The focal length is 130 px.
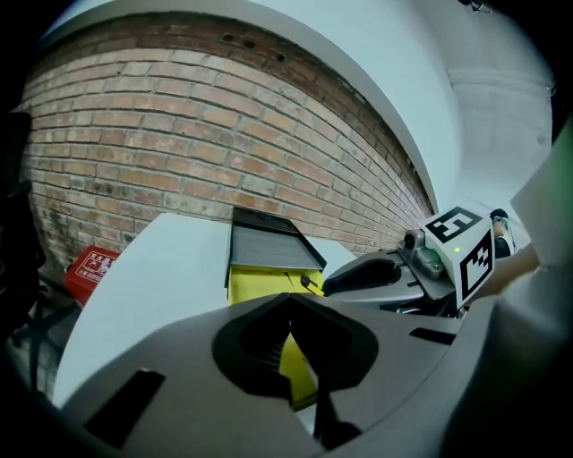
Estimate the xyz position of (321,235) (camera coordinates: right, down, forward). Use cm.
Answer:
(17.5, 3.7, 66.4)

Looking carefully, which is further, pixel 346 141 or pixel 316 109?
pixel 346 141

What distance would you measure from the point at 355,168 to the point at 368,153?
0.378 ft

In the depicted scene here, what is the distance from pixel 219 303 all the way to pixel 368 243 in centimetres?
98.2

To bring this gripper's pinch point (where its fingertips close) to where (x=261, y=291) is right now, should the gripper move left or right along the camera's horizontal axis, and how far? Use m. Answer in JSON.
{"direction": "left", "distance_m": 0.055}

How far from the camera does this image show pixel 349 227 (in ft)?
2.370

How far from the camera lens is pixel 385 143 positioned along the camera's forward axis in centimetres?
56.9

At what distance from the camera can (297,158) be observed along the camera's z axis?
0.457m

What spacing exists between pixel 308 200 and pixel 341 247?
0.313 m

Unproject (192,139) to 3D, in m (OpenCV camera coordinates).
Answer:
(-0.279, -0.264, 0.308)

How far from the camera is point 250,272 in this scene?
27.3 cm

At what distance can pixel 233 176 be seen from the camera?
0.405 m

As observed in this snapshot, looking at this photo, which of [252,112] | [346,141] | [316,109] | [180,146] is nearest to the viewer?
[180,146]

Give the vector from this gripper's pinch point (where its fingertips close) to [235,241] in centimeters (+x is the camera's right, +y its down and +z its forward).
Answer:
(-11.2, -2.6, 15.0)

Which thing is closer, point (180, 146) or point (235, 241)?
point (235, 241)

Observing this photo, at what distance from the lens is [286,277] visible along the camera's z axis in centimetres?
29.9

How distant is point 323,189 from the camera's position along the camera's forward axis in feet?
1.811

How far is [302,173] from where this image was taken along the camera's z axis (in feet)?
1.601

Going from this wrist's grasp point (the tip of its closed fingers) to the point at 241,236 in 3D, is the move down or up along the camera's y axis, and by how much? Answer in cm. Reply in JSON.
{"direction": "up", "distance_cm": 3.5}

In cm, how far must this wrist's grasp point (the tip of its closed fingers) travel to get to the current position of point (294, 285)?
19.1

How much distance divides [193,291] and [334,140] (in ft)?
2.105

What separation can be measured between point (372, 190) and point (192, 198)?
0.850 m

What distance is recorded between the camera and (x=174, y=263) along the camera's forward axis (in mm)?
219

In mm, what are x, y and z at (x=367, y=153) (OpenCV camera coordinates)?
(394, -368, 555)

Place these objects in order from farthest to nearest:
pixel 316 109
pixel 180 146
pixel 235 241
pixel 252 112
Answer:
pixel 316 109 → pixel 252 112 → pixel 180 146 → pixel 235 241

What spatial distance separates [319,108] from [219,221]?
1.806ft

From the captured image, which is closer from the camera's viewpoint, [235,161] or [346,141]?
[235,161]
